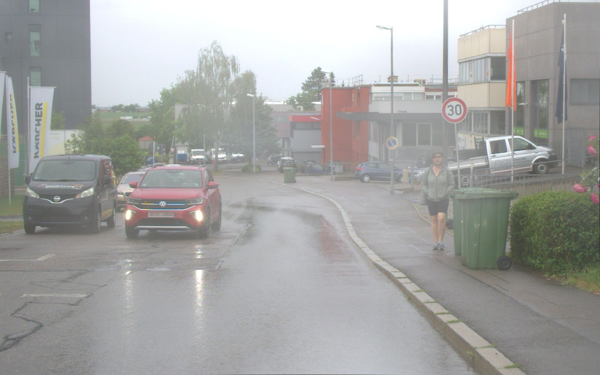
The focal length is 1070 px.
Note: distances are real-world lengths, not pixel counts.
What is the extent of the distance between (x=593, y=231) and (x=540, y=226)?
1.11m

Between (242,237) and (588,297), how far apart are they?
40.4ft

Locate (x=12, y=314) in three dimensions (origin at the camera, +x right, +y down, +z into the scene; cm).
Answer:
(-291, 133, 1093)

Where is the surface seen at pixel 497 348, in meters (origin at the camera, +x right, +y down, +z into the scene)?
(1.58, 1.30, 8.51)

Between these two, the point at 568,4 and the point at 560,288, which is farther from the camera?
the point at 568,4

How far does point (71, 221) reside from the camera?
78.8ft

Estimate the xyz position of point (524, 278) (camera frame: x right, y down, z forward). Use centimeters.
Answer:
(282, 118, 1334)

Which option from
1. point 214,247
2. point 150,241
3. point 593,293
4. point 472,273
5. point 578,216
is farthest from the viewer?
point 150,241

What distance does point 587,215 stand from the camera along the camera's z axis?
43.6 ft

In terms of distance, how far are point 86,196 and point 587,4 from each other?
32.6m

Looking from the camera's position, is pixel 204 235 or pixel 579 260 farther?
pixel 204 235

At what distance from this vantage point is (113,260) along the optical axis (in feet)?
57.1

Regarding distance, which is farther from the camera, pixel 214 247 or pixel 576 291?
pixel 214 247

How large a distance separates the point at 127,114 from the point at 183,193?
115ft

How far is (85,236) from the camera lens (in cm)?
2286

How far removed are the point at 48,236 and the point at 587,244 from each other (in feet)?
42.1

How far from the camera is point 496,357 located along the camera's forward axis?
800cm

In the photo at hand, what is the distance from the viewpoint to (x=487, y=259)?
1424 cm

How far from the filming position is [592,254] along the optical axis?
13.3m

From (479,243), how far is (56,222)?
40.6 feet

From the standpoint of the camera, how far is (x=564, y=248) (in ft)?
44.0

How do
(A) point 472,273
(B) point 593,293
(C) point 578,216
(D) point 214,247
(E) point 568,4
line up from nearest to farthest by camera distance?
1. (B) point 593,293
2. (C) point 578,216
3. (A) point 472,273
4. (D) point 214,247
5. (E) point 568,4

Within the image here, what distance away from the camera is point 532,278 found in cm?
1333
